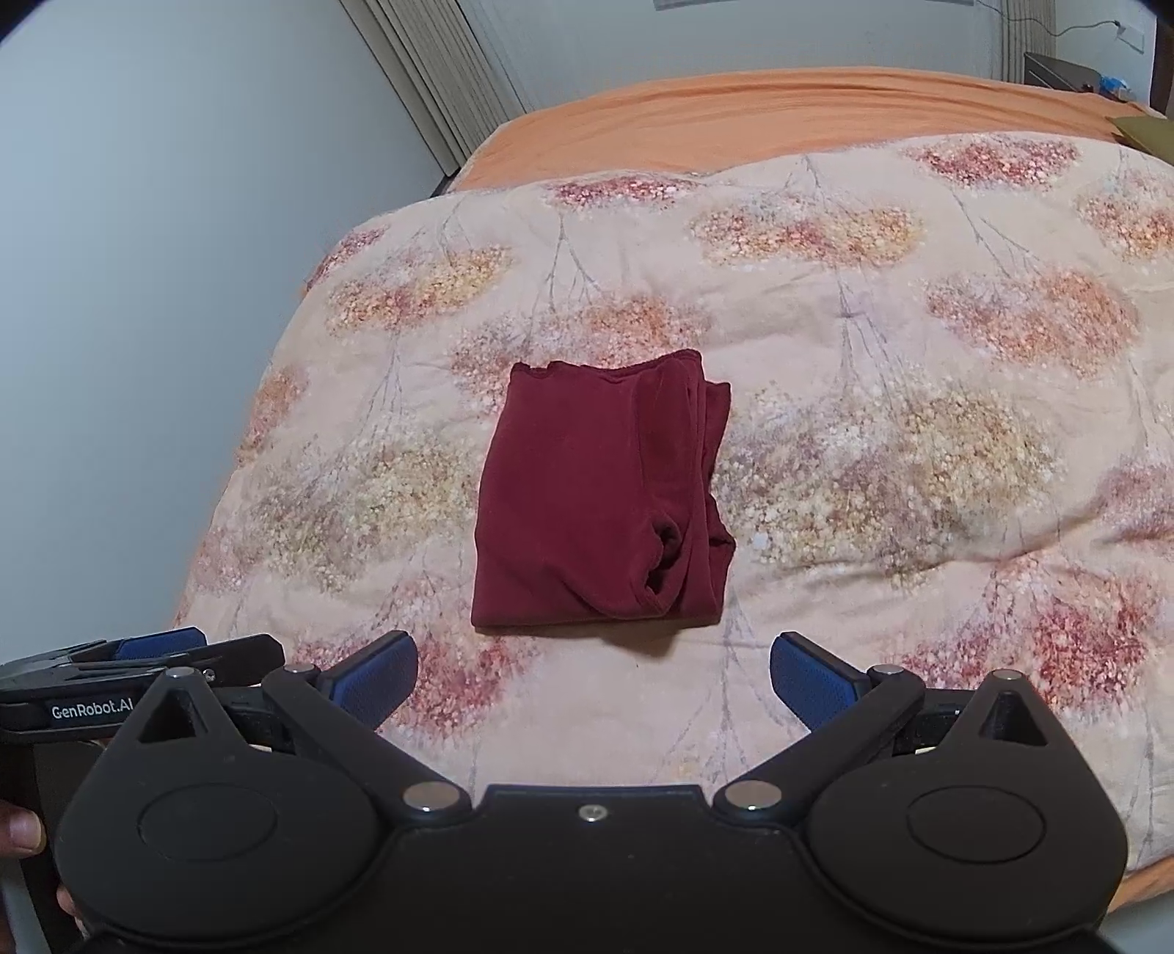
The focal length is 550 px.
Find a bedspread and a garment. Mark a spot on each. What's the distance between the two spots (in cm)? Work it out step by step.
Bedspread: at (939, 329), depth ≈ 44.4 cm
Garment: at (596, 511), depth ≈ 43.6 cm
Offset across the image ≈ 38.4 cm
Depth offset = 44.4 - 43.6 = 0.8 cm
Straight-line distance = √(offset across the image² + depth offset²) = √(38.4² + 0.8²) = 38.4 cm
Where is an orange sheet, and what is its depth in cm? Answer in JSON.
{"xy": [695, 124], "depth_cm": 98.7}
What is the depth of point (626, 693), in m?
0.40
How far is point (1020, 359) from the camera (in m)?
0.40
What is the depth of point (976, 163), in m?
0.51
